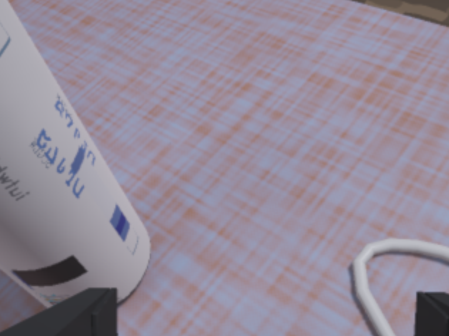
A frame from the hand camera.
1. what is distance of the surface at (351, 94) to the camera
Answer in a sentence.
The surface at (351, 94) lies at roughly 254 mm from the camera.
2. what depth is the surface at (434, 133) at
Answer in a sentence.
The picture puts the surface at (434, 133) at a depth of 229 mm.
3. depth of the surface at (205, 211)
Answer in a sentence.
From the viewpoint of this photo, the surface at (205, 211) is 225 mm away.
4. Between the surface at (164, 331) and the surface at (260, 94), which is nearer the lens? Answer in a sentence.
Between the surface at (260, 94) and the surface at (164, 331), the one that comes first in depth is the surface at (164, 331).
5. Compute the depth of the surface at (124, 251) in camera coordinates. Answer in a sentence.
Along the camera's viewing axis, the surface at (124, 251) is 187 mm out.
